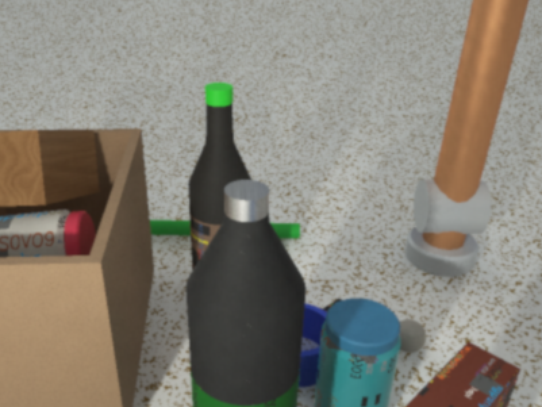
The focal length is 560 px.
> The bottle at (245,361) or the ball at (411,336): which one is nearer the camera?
the bottle
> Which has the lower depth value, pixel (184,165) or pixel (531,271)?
pixel (531,271)
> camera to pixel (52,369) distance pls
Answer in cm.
49.9 cm
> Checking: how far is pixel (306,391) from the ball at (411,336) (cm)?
14.2 cm
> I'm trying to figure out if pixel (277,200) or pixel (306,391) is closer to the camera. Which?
pixel (306,391)
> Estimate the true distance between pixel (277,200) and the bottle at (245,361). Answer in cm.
63.8 cm
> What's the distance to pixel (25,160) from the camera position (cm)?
56.3 cm
